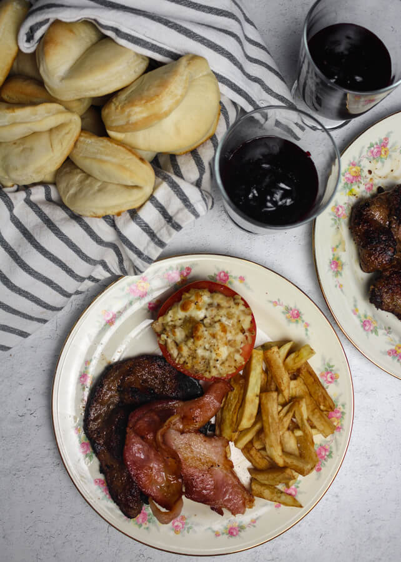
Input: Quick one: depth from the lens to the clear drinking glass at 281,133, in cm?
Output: I'd estimate 47.4 centimeters.
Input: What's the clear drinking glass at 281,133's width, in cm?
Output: About 9.4 centimeters.
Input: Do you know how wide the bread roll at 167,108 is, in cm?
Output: Roughly 8.3 centimeters.
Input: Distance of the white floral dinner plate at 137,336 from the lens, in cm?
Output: Approximately 53.9 centimeters.
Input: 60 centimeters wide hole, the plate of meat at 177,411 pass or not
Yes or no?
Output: Yes
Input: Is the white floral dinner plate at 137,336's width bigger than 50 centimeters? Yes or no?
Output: No
